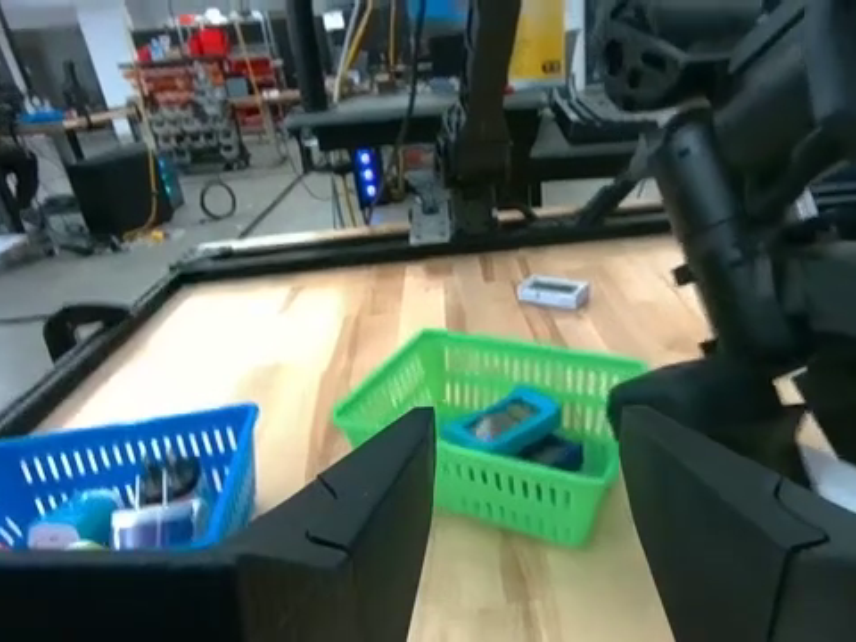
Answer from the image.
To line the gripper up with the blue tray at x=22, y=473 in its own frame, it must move 13 cm down.
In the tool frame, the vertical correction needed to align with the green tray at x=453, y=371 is 10 cm down.
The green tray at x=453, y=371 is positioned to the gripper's left.
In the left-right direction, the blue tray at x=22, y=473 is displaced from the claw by 27 cm to the left.
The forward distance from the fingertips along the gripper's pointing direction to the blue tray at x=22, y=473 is 17 cm.
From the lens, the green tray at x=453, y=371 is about 38 cm away.
